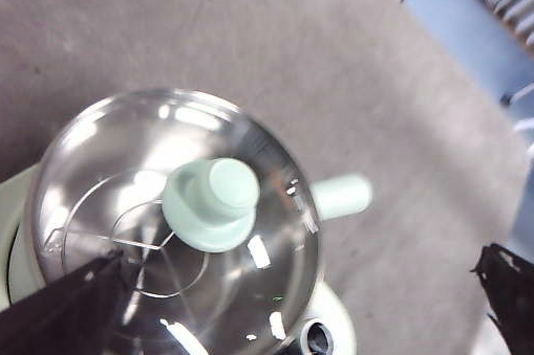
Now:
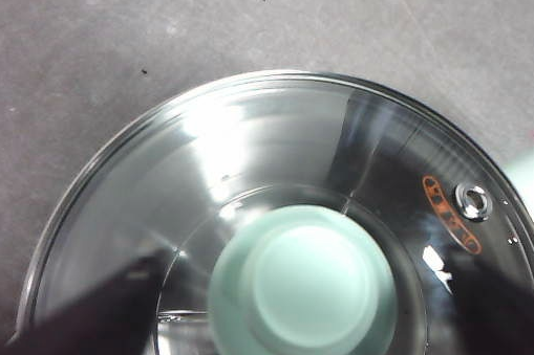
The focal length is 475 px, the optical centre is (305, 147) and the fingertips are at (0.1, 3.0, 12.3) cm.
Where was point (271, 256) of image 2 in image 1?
[218, 167]
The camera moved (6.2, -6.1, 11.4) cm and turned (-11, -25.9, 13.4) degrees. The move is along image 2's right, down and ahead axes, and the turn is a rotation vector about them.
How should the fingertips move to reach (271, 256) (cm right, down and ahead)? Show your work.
Match in image 1: (218, 167)
Lens distortion: small
With the camera's turn undone = (218, 167) rotated by (11, 25.9, -13.4) degrees = (432, 68)
Parallax in y = 68 − 256 = -188 px
Pixels from centre = 68 − 147 = -79 px
Depth = (focal length × move down − pixels from centre × move ahead) ÷ parallax = (475 × (-6.1) − (-79) × 11.4) ÷ (-188) = (-2897.5 − (-900.6)) ÷ (-188) = -1996.9 ÷ (-188) = 10.6 cm
Right of the camera = (x − centre x) × depth ÷ focal length = (271 − 305) × 10.6 ÷ 475 = -0.8 cm
Down from the camera = (y − centre y) × depth ÷ focal length = (256 − 147) × 10.6 ÷ 475 = 2.4 cm
Offset = (right, down, depth) − fingertips = (-0.8, 2.4, 10.6) − (0.1, 3.0, 12.3) = (-0.9, -0.6, -1.7) cm
Would the fingertips close on that exact spot? maybe
